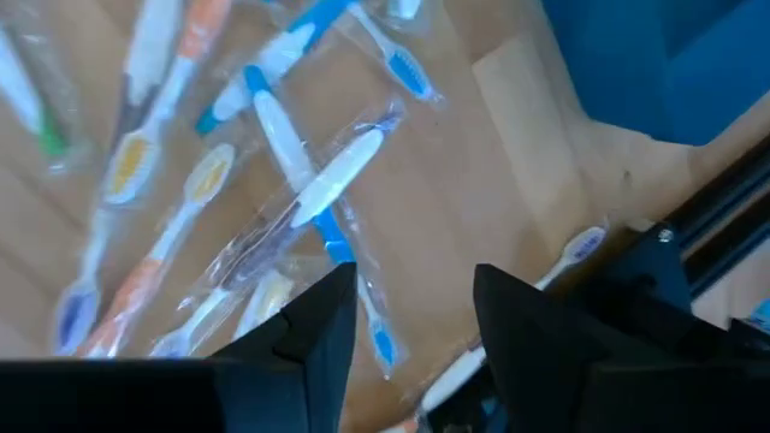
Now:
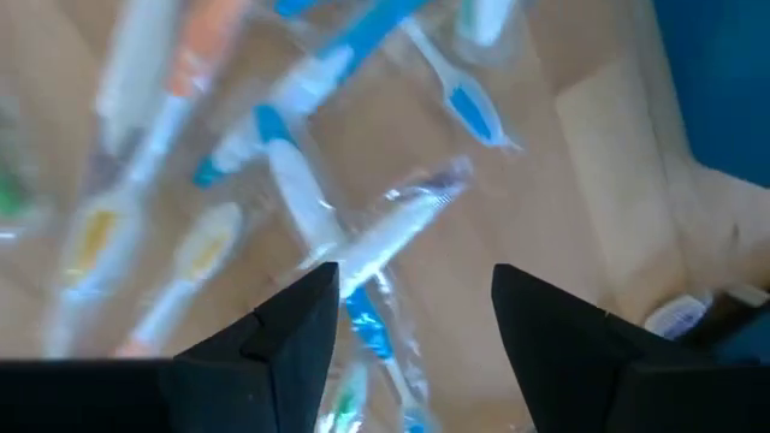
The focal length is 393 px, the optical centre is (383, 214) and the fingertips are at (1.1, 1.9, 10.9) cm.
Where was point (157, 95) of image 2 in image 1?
[170, 59]
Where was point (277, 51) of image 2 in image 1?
[257, 27]
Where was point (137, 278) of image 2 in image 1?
[158, 199]
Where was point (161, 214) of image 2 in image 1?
[174, 152]
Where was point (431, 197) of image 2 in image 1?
[378, 135]
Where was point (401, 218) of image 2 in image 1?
[356, 150]
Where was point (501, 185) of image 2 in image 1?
[432, 129]
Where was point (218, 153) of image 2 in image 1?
[216, 104]
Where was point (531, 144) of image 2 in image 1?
[454, 99]
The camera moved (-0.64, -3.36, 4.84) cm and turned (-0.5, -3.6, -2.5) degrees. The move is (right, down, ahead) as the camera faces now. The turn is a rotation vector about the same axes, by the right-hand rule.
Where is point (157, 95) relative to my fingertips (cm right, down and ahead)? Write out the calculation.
In image 1: (170, 59)
Lens distortion: small
With the camera's turn undone = (170, 59) rotated by (0.5, 3.6, 2.5) degrees = (207, 51)
Parallax in x = 207 − 157 = 50 px
Pixels from centre = 207 − 383 = -176 px
Depth = (focal length × move right − pixels from centre × move ahead) ÷ parallax = (393 × (-0.64) − (-176) × 4.84) ÷ 50 = (-251.52 − (-851.84)) ÷ 50 = 600.32 ÷ 50 = 12.0 cm
Right of the camera = (x − centre x) × depth ÷ focal length = (157 − 383) × 12.0 ÷ 393 = -6.9 cm
Down from the camera = (y − centre y) × depth ÷ focal length = (95 − 214) × 12.0 ÷ 393 = -3.6 cm
Offset = (right, down, depth) − fingertips = (-6.9, -3.6, 12.0) − (1.1, 1.9, 10.9) = (-8.0, -5.5, 1.1) cm
Between the fingers? no
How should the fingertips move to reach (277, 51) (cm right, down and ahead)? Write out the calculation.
In image 1: (257, 27)
Lens distortion: small
With the camera's turn undone = (257, 27) rotated by (0.5, 3.6, 2.5) degrees = (291, 21)
Parallax in y = 21 − 51 = -30 px
Pixels from centre = 21 − 214 = -193 px
Depth = (focal length × move down − pixels from centre × move ahead) ÷ parallax = (393 × (-3.36) − (-193) × 4.84) ÷ (-30) = (-1320.48 − (-934.12)) ÷ (-30) = -386.36 ÷ (-30) = 12.9 cm
Right of the camera = (x − centre x) × depth ÷ focal length = (277 − 383) × 12.9 ÷ 393 = -3.5 cm
Down from the camera = (y − centre y) × depth ÷ focal length = (51 − 214) × 12.9 ÷ 393 = -5.4 cm
Offset = (right, down, depth) − fingertips = (-3.5, -5.4, 12.9) − (1.1, 1.9, 10.9) = (-4.6, -7.3, 2.0) cm
Between the fingers? no
